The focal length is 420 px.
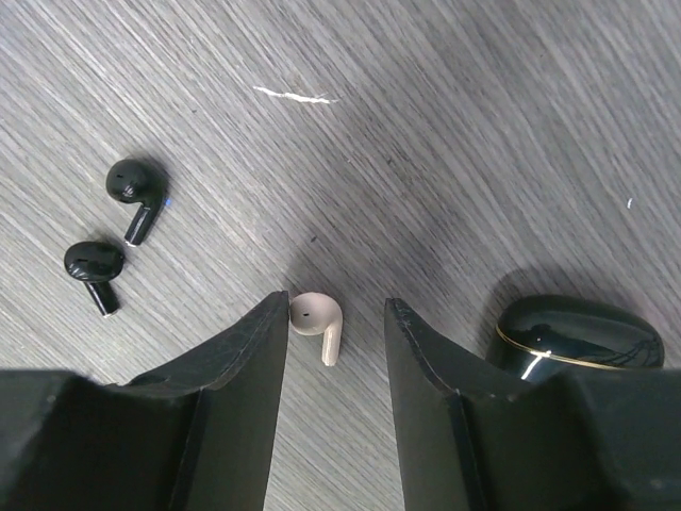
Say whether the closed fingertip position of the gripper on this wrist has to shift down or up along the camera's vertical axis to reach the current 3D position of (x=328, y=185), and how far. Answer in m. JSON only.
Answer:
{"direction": "up", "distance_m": 0.041}

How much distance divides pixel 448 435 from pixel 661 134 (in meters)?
0.124

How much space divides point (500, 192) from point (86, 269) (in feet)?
0.473

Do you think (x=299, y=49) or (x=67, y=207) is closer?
(x=299, y=49)

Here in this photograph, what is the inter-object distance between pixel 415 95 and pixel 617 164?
67mm

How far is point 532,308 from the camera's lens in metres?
0.135

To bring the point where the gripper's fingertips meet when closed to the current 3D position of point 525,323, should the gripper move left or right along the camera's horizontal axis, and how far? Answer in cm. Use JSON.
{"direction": "right", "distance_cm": 6.2}

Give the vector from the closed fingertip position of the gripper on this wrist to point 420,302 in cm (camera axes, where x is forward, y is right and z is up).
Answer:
(0.2, 3.1, 0.1)

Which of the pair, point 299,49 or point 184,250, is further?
point 184,250

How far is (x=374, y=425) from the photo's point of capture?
173 millimetres

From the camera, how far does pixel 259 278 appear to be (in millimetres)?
154

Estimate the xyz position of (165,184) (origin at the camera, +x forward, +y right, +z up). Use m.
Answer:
(0.144, -0.061, 0.024)

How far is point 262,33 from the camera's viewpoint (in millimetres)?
125

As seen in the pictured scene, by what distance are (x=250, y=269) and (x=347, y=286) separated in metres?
0.036

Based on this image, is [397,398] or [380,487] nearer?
[397,398]

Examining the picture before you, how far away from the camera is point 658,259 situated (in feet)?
0.456

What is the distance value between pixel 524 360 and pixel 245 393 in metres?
0.092

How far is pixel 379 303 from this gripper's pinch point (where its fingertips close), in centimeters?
1.7

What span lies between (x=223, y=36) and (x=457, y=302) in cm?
11.7

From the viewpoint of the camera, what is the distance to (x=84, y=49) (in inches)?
5.17

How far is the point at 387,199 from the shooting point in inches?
5.50

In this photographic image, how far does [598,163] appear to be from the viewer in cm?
13.0

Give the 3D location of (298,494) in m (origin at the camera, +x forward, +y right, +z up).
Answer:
(0.191, -0.020, -0.110)

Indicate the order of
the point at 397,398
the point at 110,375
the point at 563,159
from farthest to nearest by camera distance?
the point at 110,375 → the point at 563,159 → the point at 397,398

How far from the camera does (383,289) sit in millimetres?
151

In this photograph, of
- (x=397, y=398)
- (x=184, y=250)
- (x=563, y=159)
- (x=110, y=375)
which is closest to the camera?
(x=397, y=398)

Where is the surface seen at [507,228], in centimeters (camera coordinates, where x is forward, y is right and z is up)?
(14.0, 5.5, 0.9)
